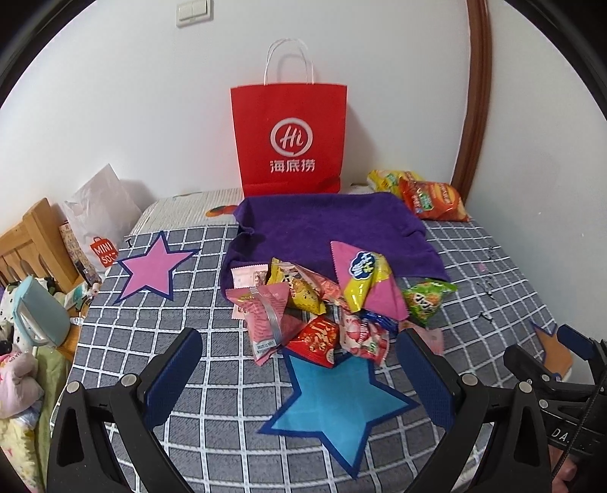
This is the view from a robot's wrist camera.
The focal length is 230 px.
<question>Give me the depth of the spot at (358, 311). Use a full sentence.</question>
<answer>From where the picture was taken, the spot at (358, 311) is about 11.7 in away.</answer>
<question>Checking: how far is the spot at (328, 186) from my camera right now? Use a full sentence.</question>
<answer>From the look of it, the spot at (328, 186) is 20.4 in from the camera.</answer>
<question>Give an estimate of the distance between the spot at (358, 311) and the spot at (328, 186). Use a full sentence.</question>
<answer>A straight line from the spot at (358, 311) to the spot at (328, 186) would be 12.9 in long.</answer>
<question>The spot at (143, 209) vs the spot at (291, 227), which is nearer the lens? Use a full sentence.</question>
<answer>Between the spot at (143, 209) and the spot at (291, 227), the one closer to the camera is the spot at (291, 227).</answer>
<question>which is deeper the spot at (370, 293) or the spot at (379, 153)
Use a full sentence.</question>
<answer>Of the spot at (370, 293) and the spot at (379, 153), the one farther from the camera is the spot at (379, 153).</answer>
